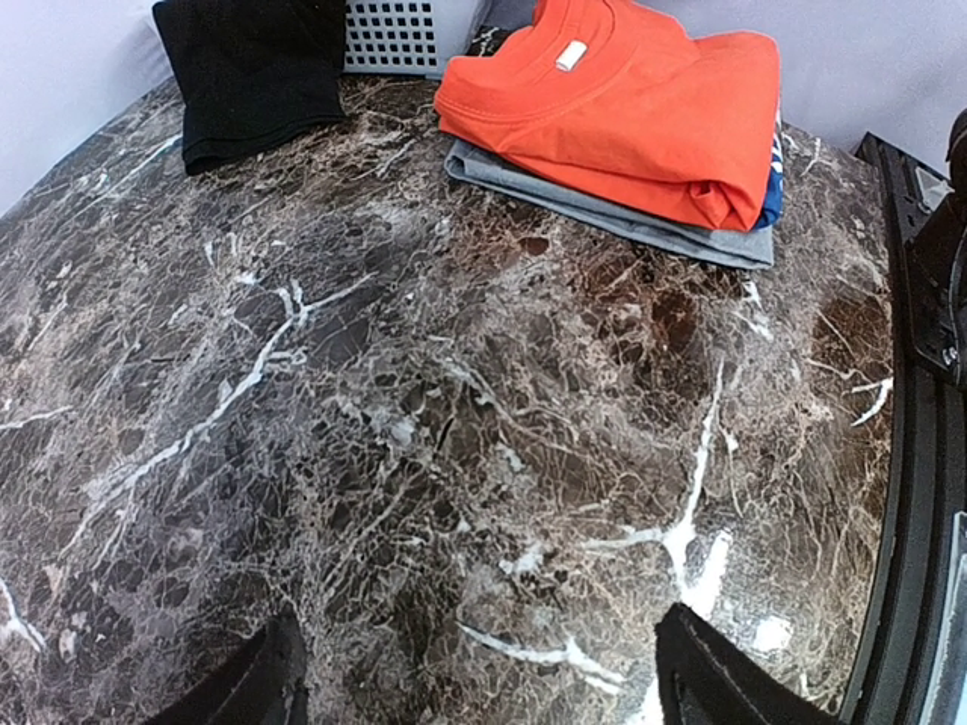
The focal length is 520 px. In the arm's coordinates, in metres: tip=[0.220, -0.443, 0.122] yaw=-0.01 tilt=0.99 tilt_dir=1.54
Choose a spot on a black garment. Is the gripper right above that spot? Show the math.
Black garment: pixel (257, 64)
Where the gripper would land: (474, 651)
Error right in the picture: about -0.174 m
Error up in the picture: about 0.395 m
Picture right, in the arm's axes = (cos(yaw), sin(yaw)) = (cos(-0.01), sin(-0.01)) = (1.000, -0.010)
Picture up, in the arm's axes = (-sin(yaw), cos(yaw)) = (0.010, 1.000)
Move = error right * picture right + error up * picture up = -0.174 * (1.000, -0.010) + 0.395 * (0.010, 1.000) = (-0.170, 0.397) m
Target = tip + move = (0.220, -0.443) + (-0.170, 0.397) = (0.050, -0.046) m
Length of the move = sqrt((-0.170)^2 + 0.397^2) = 0.432 m
Lined up (within 0.02 m)? 0.432 >= 0.02, so no
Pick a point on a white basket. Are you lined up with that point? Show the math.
White basket: pixel (395, 37)
Where the gripper would land: (474, 651)
Error right in the picture: about -0.058 m
Error up in the picture: about 0.404 m
Picture right, in the arm's axes = (cos(yaw), sin(yaw)) = (cos(-0.01), sin(-0.01)) = (1.000, -0.010)
Picture up, in the arm's axes = (-sin(yaw), cos(yaw)) = (0.010, 1.000)
Move = error right * picture right + error up * picture up = -0.058 * (1.000, -0.010) + 0.404 * (0.010, 1.000) = (-0.054, 0.405) m
Target = tip + move = (0.220, -0.443) + (-0.054, 0.405) = (0.166, -0.038) m
Length of the move = sqrt((-0.054)^2 + 0.405^2) = 0.409 m
Lined up (within 0.02 m)? 0.409 >= 0.02, so no
